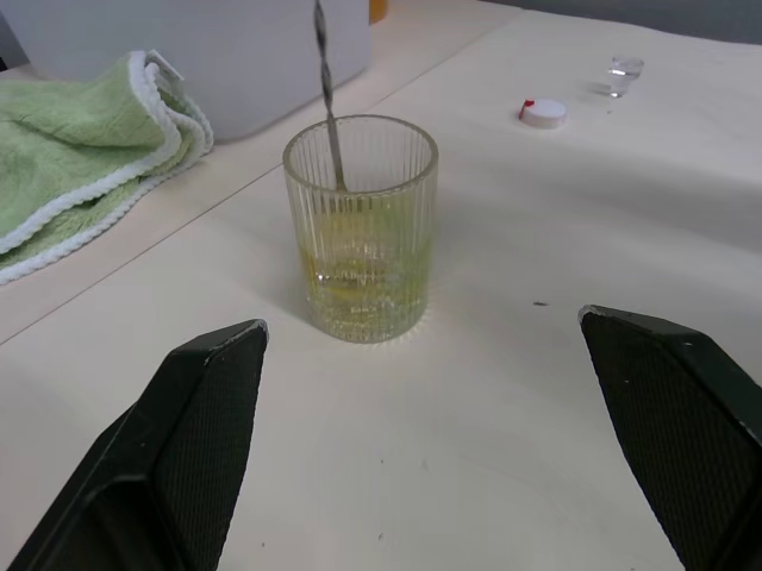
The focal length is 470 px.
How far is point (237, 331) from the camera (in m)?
0.09
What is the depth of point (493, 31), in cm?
57.9
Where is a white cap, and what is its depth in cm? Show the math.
Pixel: (543, 113)
Edges: (519, 113), (566, 113)
Span in the image = 566 - 519 = 47 px
True span ≈ 3.8 cm
Depth = focal length * true span / span in the image = 470 * 3.8 / 47 = 38.0 cm
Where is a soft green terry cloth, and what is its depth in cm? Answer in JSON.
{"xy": [86, 148], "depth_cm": 31.8}
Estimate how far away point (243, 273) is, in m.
0.28
